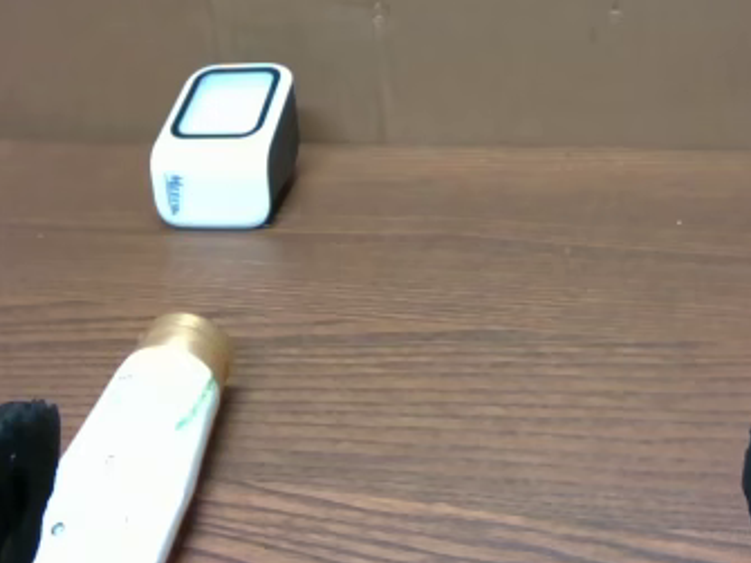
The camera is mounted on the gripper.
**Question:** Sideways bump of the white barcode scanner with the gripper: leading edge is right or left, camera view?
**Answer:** Left

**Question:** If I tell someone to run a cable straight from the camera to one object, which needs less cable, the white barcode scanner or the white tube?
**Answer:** The white tube

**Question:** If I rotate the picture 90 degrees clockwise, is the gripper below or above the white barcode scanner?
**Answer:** Below

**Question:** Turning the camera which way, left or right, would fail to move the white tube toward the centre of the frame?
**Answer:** Right

